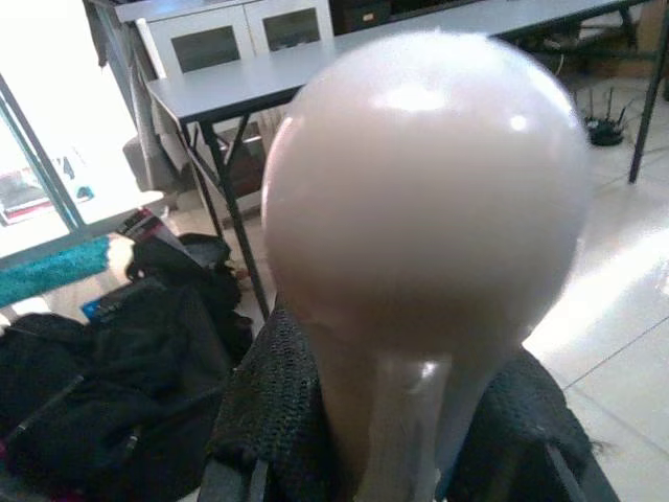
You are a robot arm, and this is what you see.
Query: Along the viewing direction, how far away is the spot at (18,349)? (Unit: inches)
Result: Somewhere near 31.0 inches.
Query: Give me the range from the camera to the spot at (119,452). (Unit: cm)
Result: 70.0 centimeters from the camera.
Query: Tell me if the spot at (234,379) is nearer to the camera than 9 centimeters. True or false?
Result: true
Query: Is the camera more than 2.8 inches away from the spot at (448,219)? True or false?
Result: false
